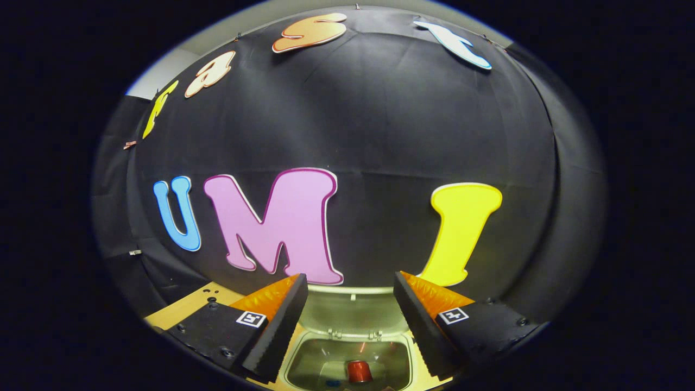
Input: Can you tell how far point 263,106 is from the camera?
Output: 0.271 metres
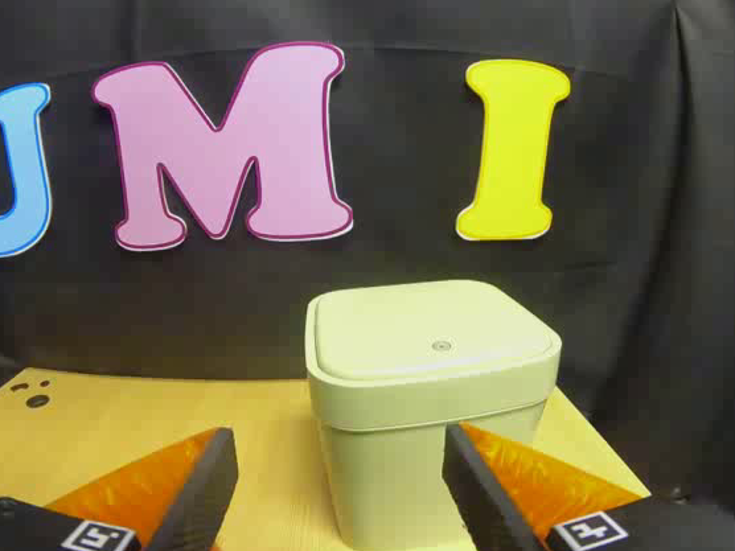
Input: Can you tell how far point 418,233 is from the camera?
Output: 0.610 metres
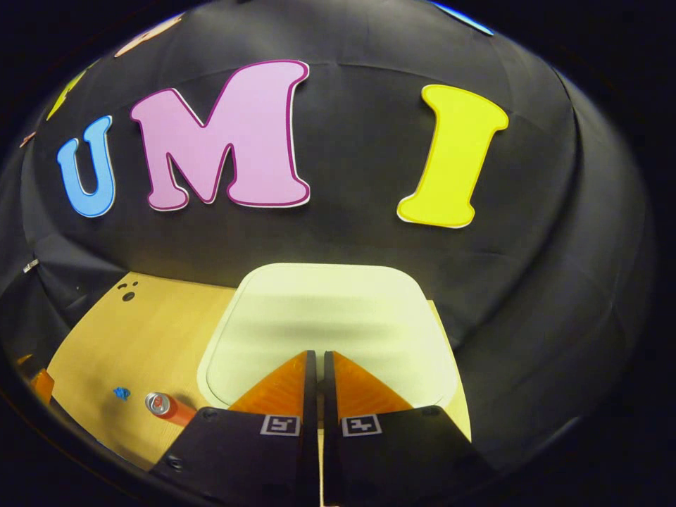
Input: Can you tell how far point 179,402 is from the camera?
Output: 0.234 metres
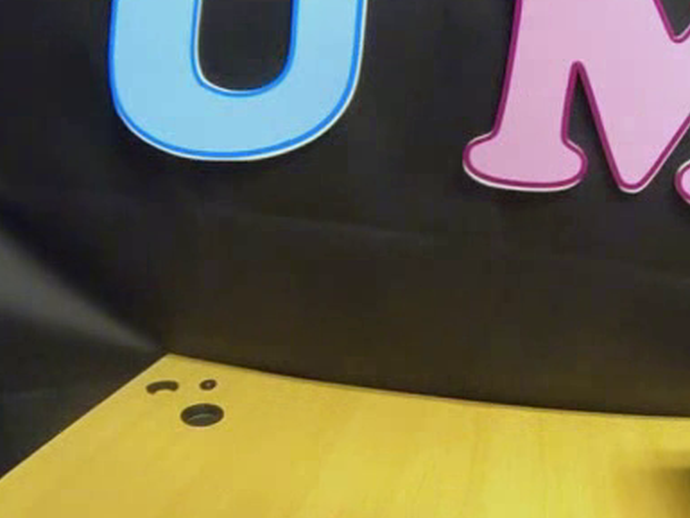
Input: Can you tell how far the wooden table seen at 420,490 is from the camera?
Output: 0.526 metres
